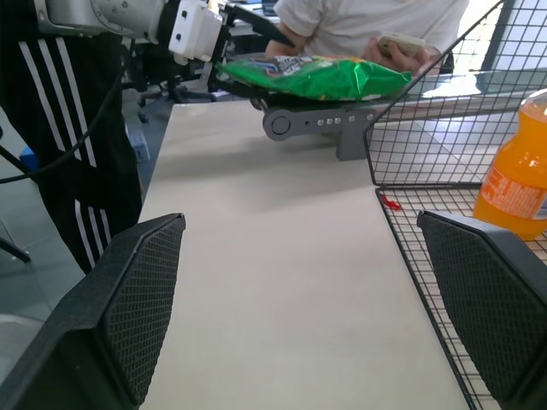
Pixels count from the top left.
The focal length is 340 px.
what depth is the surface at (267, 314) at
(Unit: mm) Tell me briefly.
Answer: In this image, the depth of the surface at (267, 314) is roughly 251 mm.
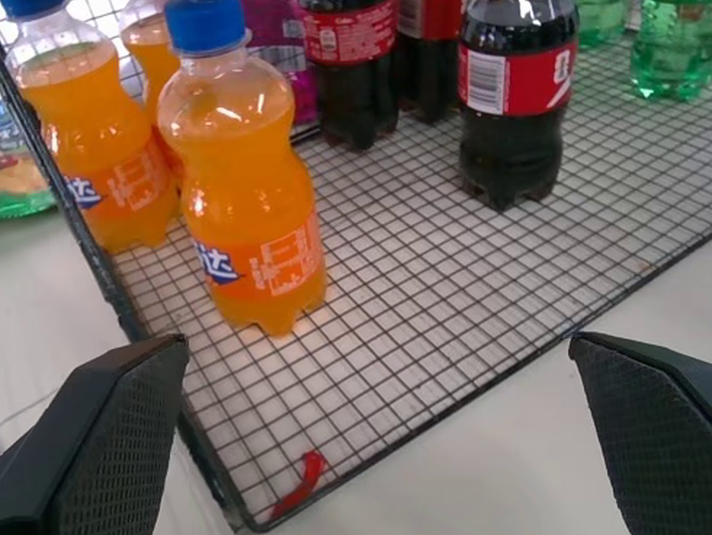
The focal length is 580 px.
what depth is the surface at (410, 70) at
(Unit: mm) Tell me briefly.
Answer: In this image, the depth of the surface at (410, 70) is roughly 411 mm.
